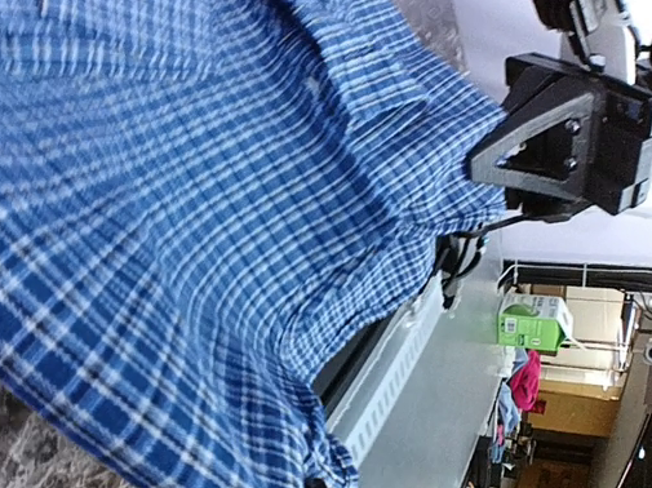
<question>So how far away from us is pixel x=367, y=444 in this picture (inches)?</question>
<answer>11.8 inches</answer>
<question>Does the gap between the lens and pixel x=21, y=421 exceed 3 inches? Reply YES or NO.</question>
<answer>YES</answer>
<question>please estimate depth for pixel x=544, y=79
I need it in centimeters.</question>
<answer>20.3 centimeters</answer>
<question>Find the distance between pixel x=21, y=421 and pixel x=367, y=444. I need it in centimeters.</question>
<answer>25.0 centimeters</answer>
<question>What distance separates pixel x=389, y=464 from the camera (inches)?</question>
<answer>13.3 inches</answer>
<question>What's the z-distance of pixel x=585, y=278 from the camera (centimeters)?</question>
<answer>67.2 centimeters</answer>
